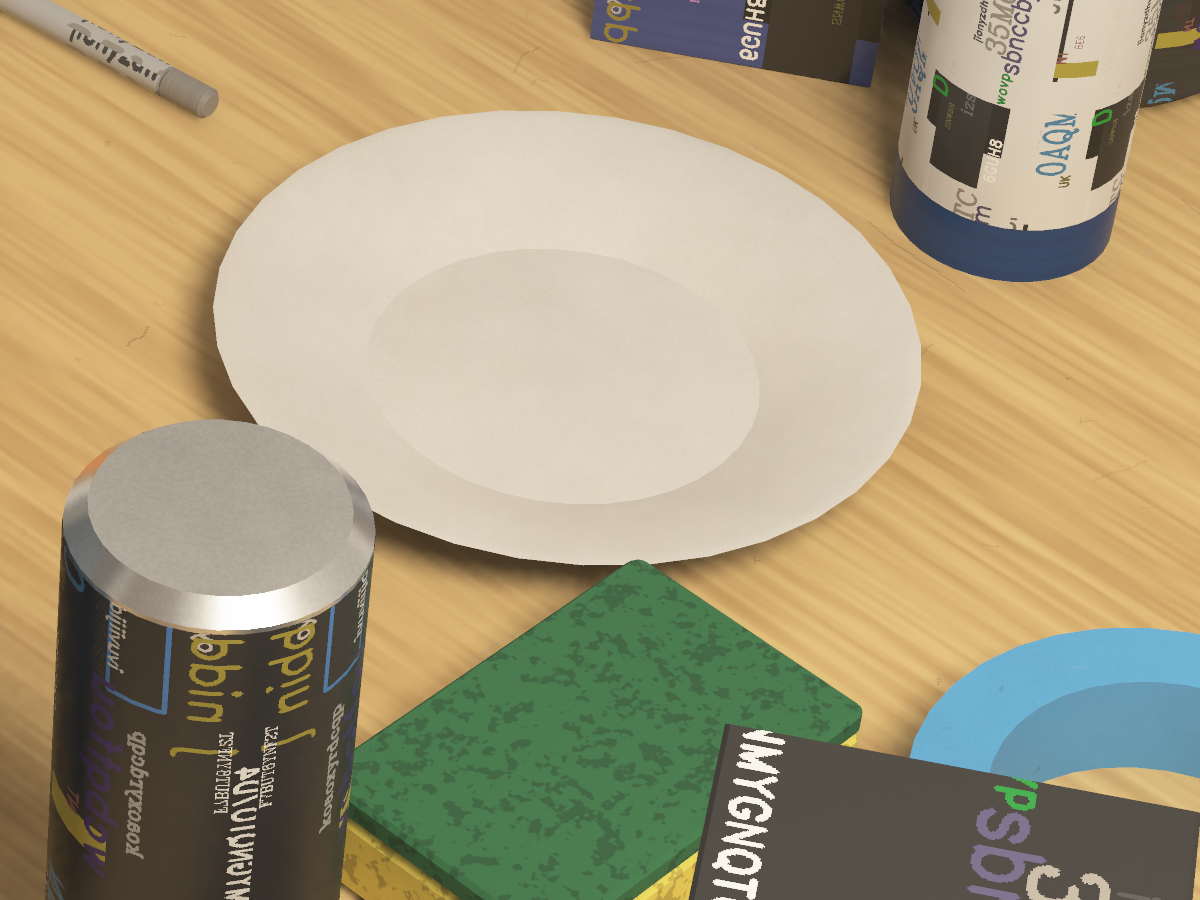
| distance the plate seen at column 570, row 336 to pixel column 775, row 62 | 11.9 cm |
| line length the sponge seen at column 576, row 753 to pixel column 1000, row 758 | 8.6 cm |
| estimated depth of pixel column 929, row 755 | 97.6 cm |
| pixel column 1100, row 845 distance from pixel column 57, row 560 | 37.0 cm |
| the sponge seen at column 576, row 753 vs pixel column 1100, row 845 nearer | pixel column 1100, row 845 |
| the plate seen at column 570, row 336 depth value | 109.4 cm |
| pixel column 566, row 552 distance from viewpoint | 102.1 cm |
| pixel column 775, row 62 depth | 118.1 cm |
